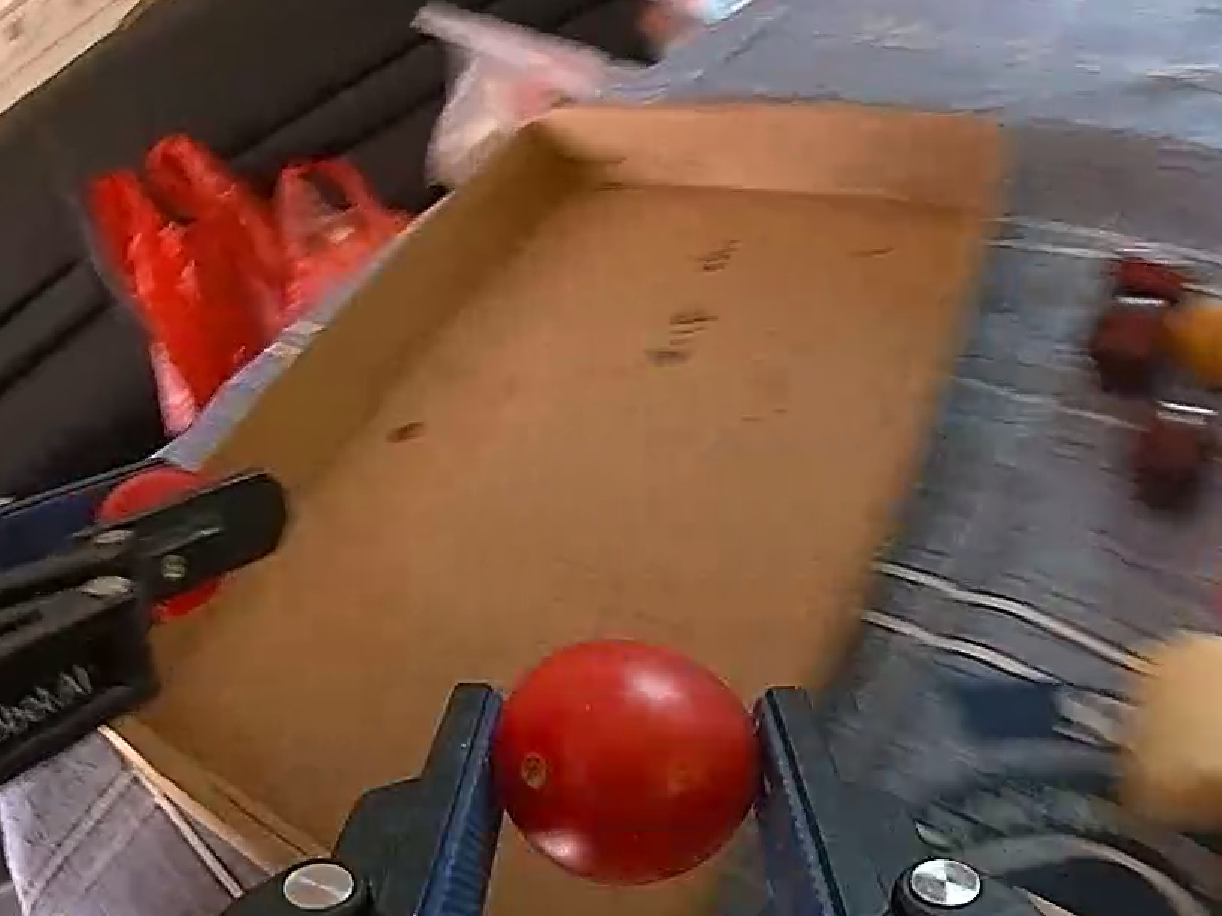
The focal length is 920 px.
Input: Someone facing the camera is told to glance toward the brownish-yellow round fruit at (1215, 340). With 12 o'clock straight ahead, should they glance nearer 3 o'clock or 9 o'clock?
A) 3 o'clock
B) 9 o'clock
Output: B
Input: An arrow in the image starts at the brownish-yellow round fruit at (1215, 340) and ends at the red tomato at (618, 757). Ignoring vertical movement, which way does it point, left or right?
A) left
B) right
Output: A
Input: Comparing closeness to the camera, which of these claims is a mistake: the brownish-yellow round fruit at (1215, 340) is nearer or the red tomato at (618, 757) is nearer?
A) the red tomato is nearer
B) the brownish-yellow round fruit is nearer
Output: B
Input: Suppose a person claims the red tomato at (618, 757) is farther from the lens than the brownish-yellow round fruit at (1215, 340). Is that person right or wrong?
A) right
B) wrong
Output: B
Input: If this picture were rotated 90 degrees clockwise, which of the brownish-yellow round fruit at (1215, 340) or the red tomato at (618, 757) would be further left?
A) the brownish-yellow round fruit
B) the red tomato
Output: B
